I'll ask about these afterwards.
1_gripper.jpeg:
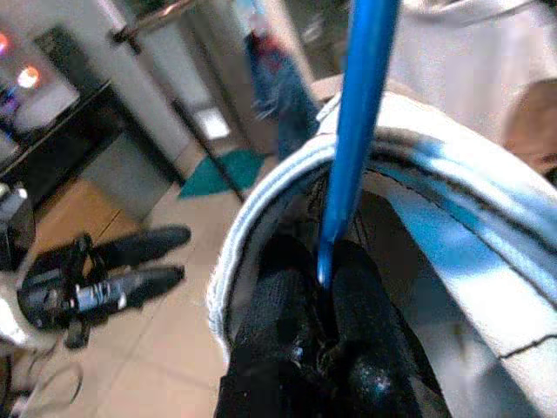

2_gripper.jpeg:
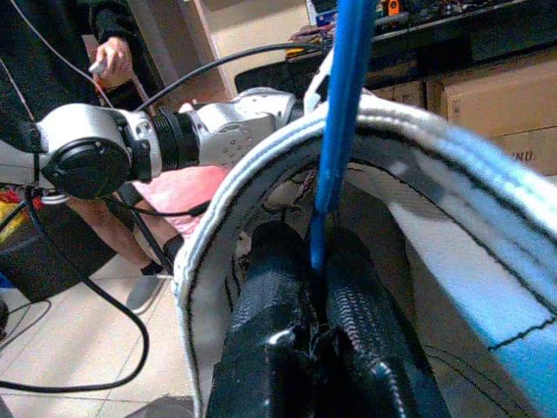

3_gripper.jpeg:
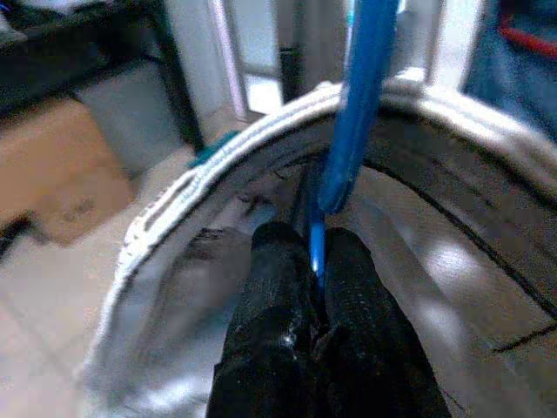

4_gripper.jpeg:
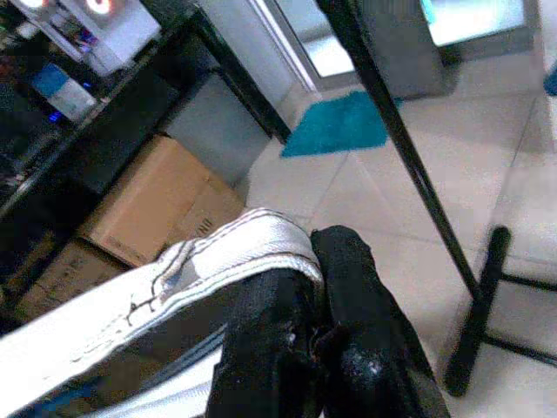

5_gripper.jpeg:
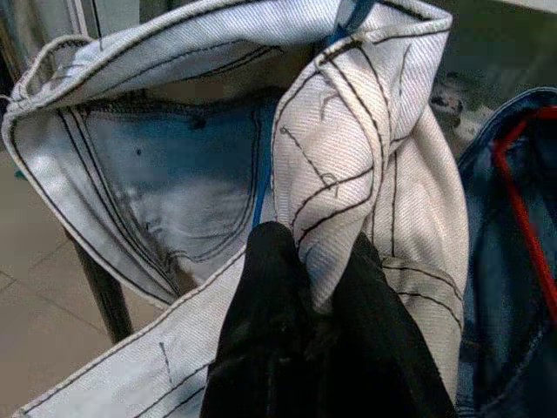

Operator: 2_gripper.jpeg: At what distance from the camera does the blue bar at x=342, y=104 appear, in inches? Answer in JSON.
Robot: {"value_in": 2}
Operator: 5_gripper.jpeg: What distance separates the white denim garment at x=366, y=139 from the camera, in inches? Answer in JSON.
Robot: {"value_in": 3}
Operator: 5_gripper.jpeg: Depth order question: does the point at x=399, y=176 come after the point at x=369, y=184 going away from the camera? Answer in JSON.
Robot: {"value": true}
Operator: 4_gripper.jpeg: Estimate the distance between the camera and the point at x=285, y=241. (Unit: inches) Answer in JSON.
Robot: {"value_in": 3}
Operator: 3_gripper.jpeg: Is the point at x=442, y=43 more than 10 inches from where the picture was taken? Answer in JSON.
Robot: {"value": true}
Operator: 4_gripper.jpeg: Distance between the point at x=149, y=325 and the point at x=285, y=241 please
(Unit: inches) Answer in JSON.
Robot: {"value_in": 2}
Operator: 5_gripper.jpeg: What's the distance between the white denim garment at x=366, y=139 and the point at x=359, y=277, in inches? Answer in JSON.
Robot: {"value_in": 1}
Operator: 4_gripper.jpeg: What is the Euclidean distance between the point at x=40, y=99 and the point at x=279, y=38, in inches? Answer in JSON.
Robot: {"value_in": 37}
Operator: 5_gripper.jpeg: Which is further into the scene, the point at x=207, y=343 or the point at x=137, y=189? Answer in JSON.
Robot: {"value": "point at x=137, y=189"}
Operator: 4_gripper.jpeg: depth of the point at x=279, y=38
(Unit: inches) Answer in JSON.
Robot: {"value_in": 59}
